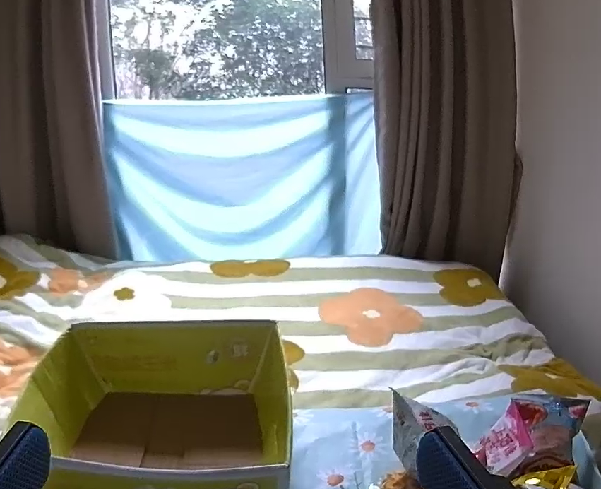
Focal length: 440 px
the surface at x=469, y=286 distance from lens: 140 centimetres
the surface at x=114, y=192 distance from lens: 163 centimetres
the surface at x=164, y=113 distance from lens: 160 centimetres
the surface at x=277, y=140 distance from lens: 165 centimetres
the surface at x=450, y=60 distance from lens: 145 centimetres
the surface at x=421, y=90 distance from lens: 147 centimetres
